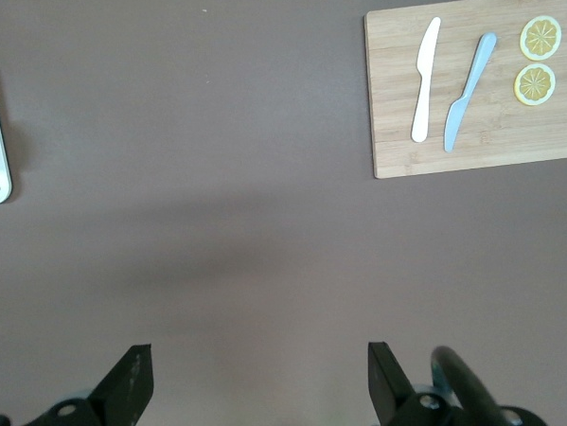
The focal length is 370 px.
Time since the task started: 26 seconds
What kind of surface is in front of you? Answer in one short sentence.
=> It is a plain, smooth grey surface.
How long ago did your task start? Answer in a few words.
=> 26 seconds ago
Tell me if point (74, 37) is nearer to the camera than 100 cm. (yes/no)
=> yes
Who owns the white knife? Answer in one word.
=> Unknown
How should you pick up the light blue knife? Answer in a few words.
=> Gently, by its handle.
How far away from the viewer does the wooden cutting board near (396, 147) sit (cm)? A rough figure will do.
=> 55 cm
